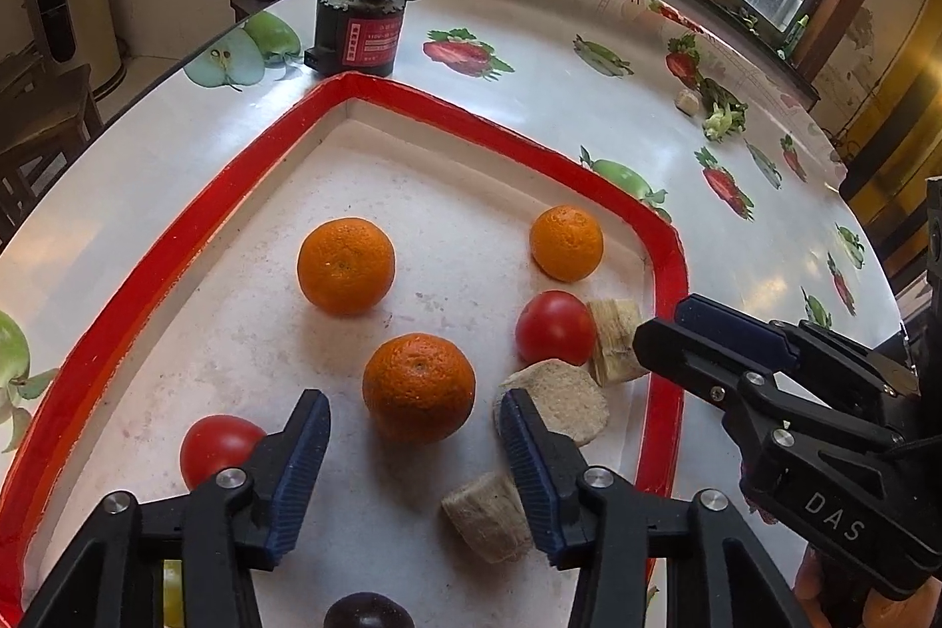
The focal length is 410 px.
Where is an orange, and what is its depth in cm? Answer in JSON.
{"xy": [418, 377], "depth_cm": 12.2}
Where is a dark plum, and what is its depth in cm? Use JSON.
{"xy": [366, 626], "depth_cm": 8.6}
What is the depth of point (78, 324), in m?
0.129
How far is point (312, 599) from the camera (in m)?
0.105
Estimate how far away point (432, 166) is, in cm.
21.0
